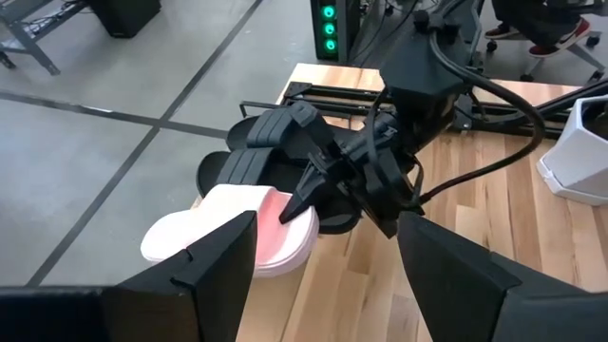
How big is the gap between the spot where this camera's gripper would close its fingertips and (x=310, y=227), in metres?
0.20

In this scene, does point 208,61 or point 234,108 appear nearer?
point 234,108

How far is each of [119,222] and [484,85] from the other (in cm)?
194.3

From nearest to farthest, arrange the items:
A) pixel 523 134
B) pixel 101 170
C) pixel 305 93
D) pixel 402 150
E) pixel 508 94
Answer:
pixel 508 94
pixel 402 150
pixel 523 134
pixel 305 93
pixel 101 170

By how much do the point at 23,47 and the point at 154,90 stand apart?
160.4cm

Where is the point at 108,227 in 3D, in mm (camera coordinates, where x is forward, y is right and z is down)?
(1713, -1106, 302)

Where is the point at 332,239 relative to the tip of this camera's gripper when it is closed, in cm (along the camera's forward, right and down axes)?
(46.5, 4.0, 10.4)

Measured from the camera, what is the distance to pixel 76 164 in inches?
81.27

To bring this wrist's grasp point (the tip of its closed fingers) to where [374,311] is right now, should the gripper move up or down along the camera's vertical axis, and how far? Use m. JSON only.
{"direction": "down", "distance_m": 0.201}

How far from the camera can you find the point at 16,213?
1.87 m

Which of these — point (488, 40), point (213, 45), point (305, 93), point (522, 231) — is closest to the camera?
point (522, 231)

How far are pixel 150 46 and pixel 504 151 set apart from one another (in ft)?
10.50

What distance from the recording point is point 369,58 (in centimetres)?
226.5

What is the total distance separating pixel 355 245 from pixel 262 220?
291 mm

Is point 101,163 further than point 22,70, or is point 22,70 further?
point 22,70

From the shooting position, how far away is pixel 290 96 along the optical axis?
0.81 m

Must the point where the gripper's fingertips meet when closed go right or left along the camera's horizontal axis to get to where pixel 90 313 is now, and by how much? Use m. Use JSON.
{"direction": "left", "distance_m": 0.034}

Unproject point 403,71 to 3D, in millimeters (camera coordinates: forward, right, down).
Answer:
(265, 84, -88)

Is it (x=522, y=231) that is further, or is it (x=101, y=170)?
(x=101, y=170)

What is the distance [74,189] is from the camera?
6.320 ft

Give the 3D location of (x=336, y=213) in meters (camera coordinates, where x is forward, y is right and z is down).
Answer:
(0.338, 0.034, 0.043)

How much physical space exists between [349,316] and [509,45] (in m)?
2.54

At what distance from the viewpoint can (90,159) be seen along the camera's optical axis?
6.819 ft

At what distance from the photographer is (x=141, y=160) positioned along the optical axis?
6.586 ft

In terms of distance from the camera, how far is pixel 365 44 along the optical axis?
7.802 feet

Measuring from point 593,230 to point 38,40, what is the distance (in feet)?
14.97

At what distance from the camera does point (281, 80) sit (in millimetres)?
2344
